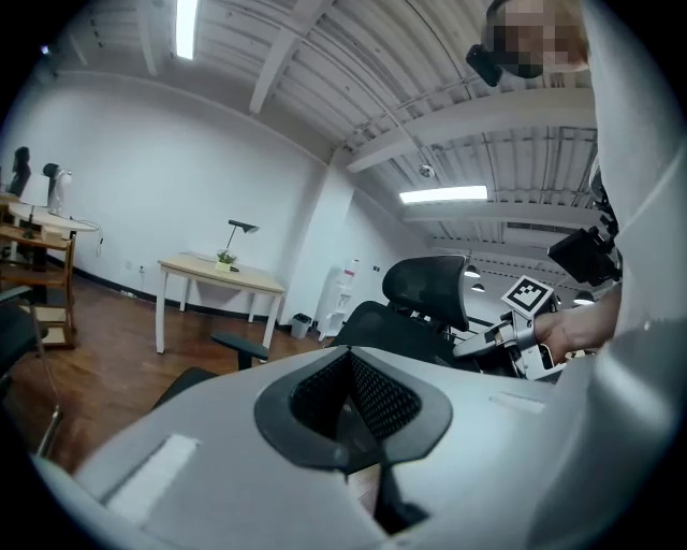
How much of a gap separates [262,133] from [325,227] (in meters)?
1.574

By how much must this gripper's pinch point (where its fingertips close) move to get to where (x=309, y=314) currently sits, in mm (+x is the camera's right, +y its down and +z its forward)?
(-531, 604, 2187)

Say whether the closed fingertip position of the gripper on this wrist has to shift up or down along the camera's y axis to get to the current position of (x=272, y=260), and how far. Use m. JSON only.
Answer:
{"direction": "up", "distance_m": 0.174}

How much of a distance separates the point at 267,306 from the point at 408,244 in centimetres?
349.6

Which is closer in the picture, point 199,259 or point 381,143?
point 199,259

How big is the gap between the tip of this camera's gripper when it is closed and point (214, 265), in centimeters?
158.3

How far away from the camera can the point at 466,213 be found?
2461mm

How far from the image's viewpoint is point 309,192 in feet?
7.333

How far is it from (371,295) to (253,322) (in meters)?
2.318

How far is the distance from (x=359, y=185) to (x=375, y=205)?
57.5 cm

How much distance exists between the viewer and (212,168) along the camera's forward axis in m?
1.392

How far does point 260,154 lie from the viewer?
1.698m

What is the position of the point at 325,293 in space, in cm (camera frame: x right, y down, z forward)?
(-32.3, 40.1, 263.1)

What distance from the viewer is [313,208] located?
213.9cm

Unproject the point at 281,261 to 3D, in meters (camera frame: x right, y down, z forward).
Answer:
(-0.884, -0.109, 2.165)

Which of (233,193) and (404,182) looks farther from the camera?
(404,182)

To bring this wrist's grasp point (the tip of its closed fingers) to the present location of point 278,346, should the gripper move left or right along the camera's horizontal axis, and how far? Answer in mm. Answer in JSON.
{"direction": "left", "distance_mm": 764}

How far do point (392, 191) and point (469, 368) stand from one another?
137.01 inches

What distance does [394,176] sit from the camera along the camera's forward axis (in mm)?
2599

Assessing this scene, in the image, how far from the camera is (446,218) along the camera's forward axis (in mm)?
2783

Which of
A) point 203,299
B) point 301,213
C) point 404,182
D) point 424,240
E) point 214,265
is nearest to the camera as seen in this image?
point 214,265

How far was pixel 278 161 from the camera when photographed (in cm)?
186.8

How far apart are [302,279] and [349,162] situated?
1.940 m

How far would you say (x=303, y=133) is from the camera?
1.870 meters

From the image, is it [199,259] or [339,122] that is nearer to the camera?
[199,259]

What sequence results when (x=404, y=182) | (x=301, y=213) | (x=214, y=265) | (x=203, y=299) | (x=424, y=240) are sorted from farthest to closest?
(x=424, y=240)
(x=404, y=182)
(x=301, y=213)
(x=203, y=299)
(x=214, y=265)

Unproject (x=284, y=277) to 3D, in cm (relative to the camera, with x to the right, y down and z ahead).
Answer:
(-86.0, 11.8, 222.6)
